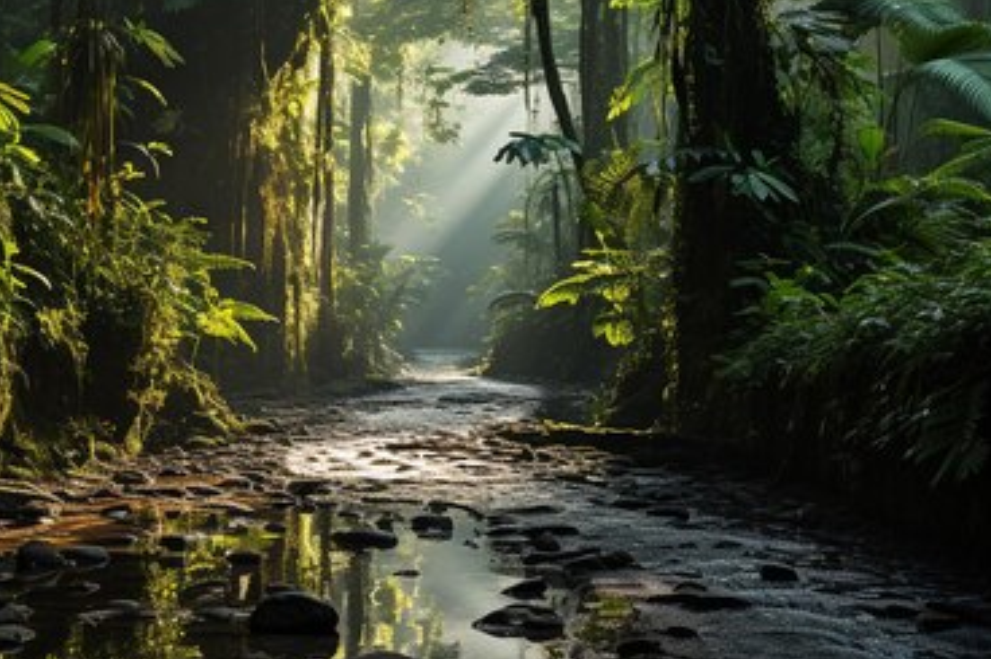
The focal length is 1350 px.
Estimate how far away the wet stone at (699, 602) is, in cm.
402.0
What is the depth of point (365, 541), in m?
5.207
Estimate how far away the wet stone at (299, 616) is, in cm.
363.3
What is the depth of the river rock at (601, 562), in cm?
466.0
